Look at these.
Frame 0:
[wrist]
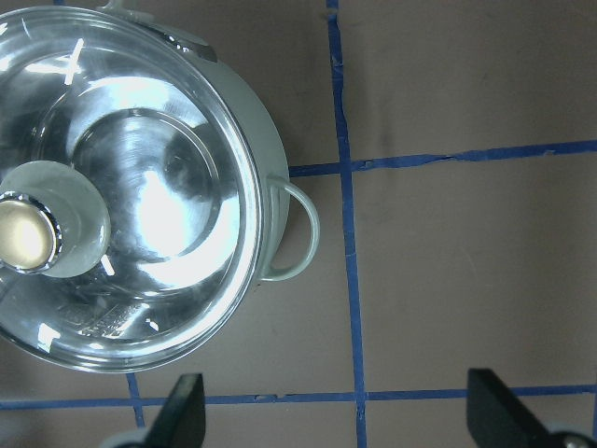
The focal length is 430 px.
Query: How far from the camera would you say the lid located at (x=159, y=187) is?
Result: about 34.9 centimeters
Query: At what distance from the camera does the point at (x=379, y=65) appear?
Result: about 36.7 centimeters
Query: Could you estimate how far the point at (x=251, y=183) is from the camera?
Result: about 27.2 centimeters
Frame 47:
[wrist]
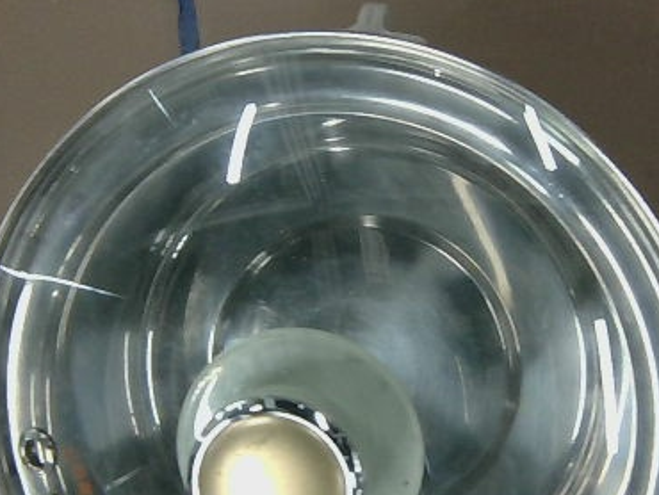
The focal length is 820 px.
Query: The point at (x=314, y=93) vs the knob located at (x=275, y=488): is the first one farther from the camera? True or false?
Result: true
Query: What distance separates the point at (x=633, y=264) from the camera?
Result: about 24.4 centimeters
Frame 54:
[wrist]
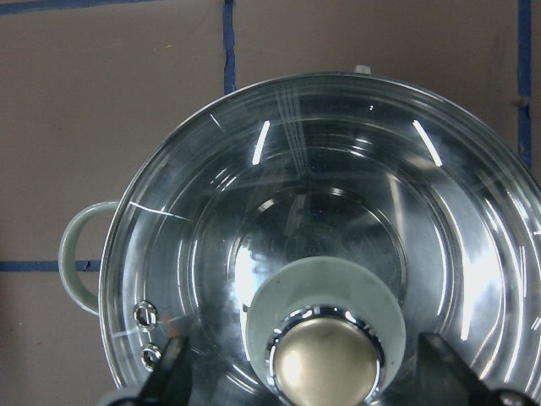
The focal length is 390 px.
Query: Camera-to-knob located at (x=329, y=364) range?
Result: about 14.2 centimeters
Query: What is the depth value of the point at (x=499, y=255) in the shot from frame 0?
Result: about 39.6 centimeters
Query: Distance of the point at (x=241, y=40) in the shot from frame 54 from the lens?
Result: about 33.3 centimeters
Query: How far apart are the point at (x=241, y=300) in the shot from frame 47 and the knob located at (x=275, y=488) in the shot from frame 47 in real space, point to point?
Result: about 15.9 centimeters
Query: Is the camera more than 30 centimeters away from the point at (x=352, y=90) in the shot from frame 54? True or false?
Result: false
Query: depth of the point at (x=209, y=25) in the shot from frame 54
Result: about 33.6 centimeters
